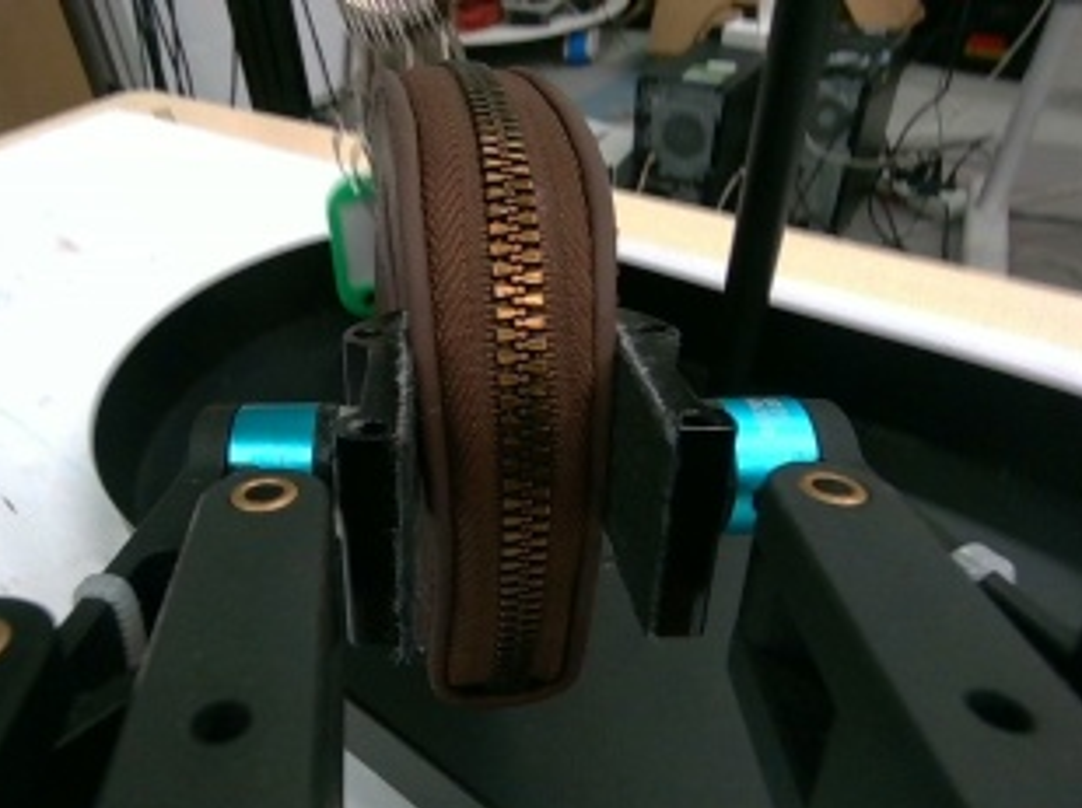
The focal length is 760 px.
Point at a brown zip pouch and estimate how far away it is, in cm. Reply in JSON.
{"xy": [488, 169], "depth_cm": 10.0}
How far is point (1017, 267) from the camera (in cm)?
136.2
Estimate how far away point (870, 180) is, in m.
1.52
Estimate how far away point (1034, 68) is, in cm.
124.5
